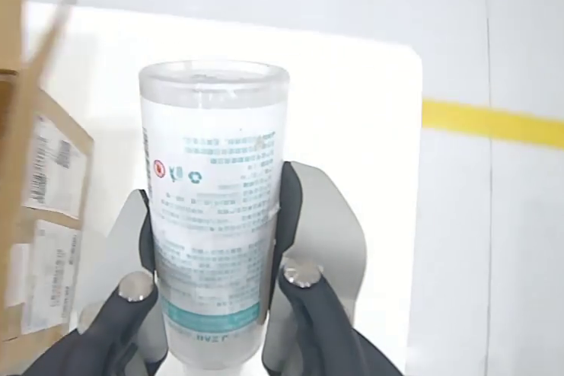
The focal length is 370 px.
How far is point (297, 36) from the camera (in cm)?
47.7
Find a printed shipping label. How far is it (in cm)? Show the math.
Pixel: (58, 167)
Edges: (50, 209), (62, 132)
Apparent size = √((62 - 50)² + (209 - 132)²) = 78 px
True size ≈ 7.3 cm
Distance = focal length × true size / apparent size = 370 × 7.3 / 78 = 34.6 cm
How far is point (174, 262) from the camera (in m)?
0.106
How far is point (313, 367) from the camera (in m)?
0.073
